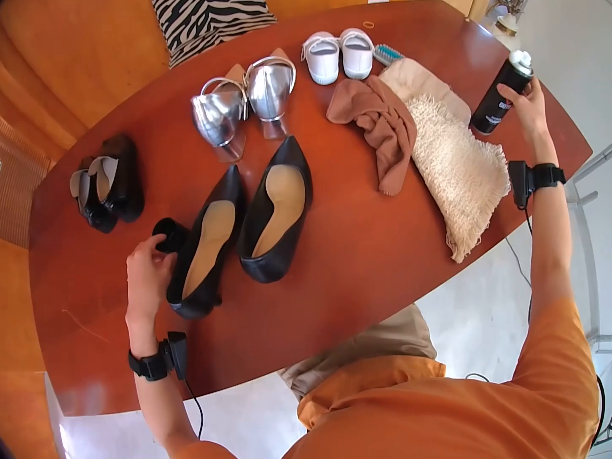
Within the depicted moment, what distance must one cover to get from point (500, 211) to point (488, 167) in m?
0.083

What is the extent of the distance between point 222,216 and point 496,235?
43.6 cm

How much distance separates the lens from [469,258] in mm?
344

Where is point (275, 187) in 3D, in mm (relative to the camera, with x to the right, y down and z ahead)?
(-47, -64, 392)

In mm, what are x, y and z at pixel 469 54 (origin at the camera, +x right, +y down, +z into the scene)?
(997, -1104, 1111)

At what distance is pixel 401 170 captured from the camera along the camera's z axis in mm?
360

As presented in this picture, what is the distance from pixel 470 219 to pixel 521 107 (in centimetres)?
19.6

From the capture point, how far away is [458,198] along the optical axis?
0.345m

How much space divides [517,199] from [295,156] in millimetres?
358

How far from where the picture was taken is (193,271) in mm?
325

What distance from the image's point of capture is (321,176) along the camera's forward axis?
1.322 ft

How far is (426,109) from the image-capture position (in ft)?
1.274

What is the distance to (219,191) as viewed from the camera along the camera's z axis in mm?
391

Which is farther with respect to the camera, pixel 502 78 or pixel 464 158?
pixel 464 158

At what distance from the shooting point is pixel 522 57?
21.7cm

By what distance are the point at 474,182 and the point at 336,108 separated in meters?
0.263

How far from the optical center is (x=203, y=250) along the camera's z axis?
353 millimetres

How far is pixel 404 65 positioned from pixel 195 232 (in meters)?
0.482

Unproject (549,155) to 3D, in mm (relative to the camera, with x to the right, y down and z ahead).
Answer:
(340, -103, 232)
